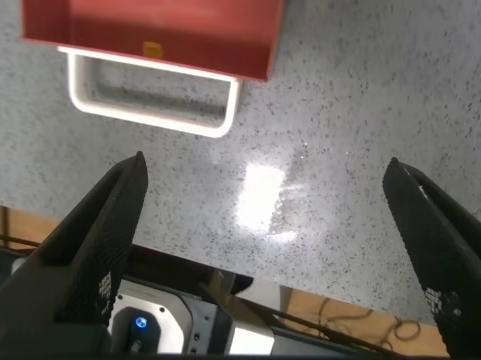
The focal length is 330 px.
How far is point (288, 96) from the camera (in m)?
0.295
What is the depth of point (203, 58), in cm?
29.3
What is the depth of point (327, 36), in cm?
27.5
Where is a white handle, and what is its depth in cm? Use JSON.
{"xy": [97, 108], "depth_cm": 28.5}
